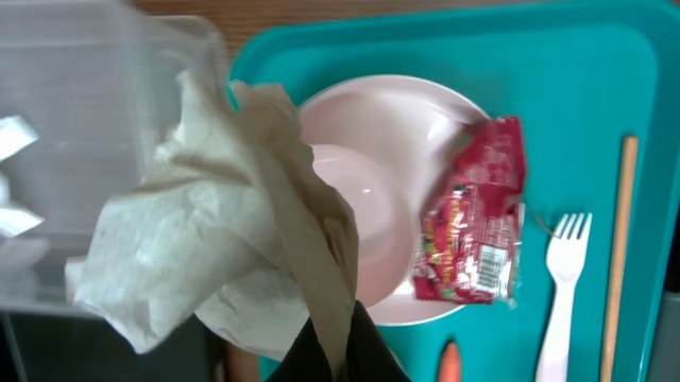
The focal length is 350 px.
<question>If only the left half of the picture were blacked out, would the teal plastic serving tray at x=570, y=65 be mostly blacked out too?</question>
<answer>no</answer>
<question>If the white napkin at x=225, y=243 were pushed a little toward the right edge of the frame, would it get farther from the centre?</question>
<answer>no</answer>
